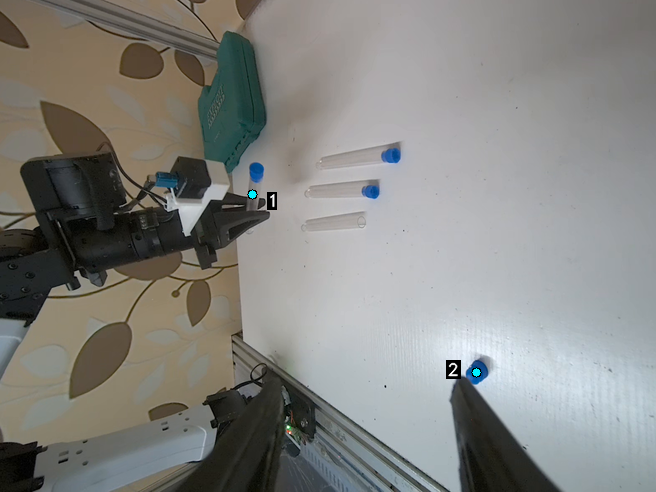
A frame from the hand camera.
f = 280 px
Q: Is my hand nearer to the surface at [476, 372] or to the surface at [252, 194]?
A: surface at [476, 372]
